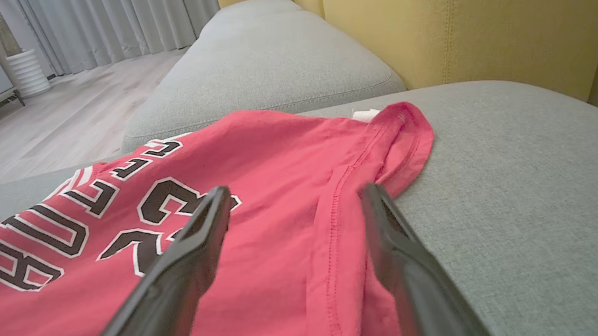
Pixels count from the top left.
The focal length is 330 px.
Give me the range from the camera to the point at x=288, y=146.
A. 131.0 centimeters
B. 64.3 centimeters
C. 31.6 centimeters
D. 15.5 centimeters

C. 31.6 centimeters

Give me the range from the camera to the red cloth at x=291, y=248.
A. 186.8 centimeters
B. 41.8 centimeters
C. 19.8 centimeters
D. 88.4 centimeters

C. 19.8 centimeters

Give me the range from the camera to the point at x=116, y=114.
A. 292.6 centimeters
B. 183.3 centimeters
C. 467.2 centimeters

B. 183.3 centimeters

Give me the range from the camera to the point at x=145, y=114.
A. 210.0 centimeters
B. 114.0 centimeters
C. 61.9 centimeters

C. 61.9 centimeters

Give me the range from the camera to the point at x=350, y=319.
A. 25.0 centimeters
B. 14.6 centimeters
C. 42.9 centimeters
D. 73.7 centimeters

B. 14.6 centimeters

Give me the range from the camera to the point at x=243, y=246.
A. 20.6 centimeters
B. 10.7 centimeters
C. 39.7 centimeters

A. 20.6 centimeters

